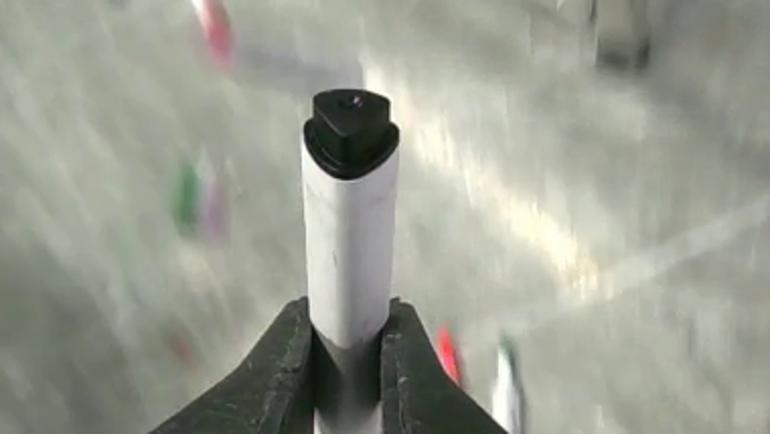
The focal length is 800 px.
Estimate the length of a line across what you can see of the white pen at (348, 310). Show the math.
Real size ≈ 1.3 cm
Endpoints: (309, 310), (388, 310)
Size in pixels = 388 − 309 = 79 px
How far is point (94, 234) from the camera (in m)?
0.435
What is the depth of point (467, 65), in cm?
38.7
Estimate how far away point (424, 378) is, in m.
0.104
